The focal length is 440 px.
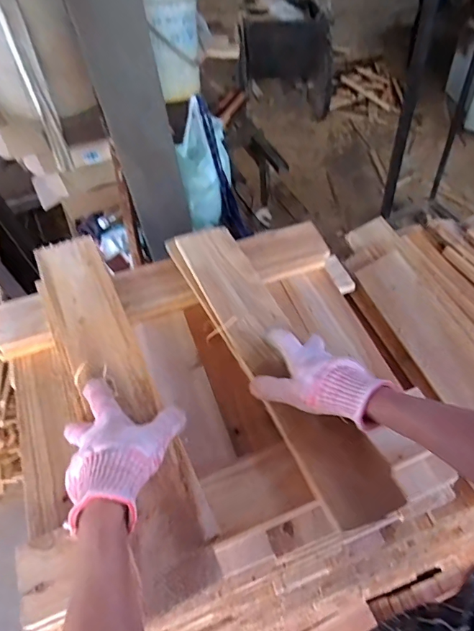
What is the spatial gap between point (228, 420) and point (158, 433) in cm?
14.4

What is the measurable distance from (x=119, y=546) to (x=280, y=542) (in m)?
0.19

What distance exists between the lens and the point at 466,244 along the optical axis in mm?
795

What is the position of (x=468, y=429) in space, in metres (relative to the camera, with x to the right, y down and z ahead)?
(0.219, 0.107, 0.382)

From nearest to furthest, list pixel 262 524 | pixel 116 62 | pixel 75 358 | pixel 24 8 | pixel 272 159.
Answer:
pixel 262 524 → pixel 75 358 → pixel 116 62 → pixel 24 8 → pixel 272 159

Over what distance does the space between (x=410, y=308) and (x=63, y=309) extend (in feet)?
1.67

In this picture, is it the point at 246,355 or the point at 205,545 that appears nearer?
the point at 205,545

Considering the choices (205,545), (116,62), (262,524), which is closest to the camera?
(205,545)

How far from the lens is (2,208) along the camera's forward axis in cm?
164.5

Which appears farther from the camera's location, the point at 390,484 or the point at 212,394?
the point at 212,394

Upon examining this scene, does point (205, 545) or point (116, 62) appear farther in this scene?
point (116, 62)

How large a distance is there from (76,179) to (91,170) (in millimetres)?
60

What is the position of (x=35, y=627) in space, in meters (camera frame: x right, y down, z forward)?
(-0.192, 0.298, 0.400)

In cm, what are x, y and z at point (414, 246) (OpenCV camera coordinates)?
(33.1, -12.6, 81.1)

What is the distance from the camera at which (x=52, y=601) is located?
413mm

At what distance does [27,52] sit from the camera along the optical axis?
1.06 metres

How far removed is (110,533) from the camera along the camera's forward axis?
0.34 m

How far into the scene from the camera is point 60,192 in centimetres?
156.8

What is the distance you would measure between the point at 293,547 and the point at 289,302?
0.37 meters

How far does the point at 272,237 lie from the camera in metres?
0.75

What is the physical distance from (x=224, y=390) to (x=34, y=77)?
885 millimetres

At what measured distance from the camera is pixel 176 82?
1.18 m

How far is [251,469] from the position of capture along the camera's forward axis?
488 mm
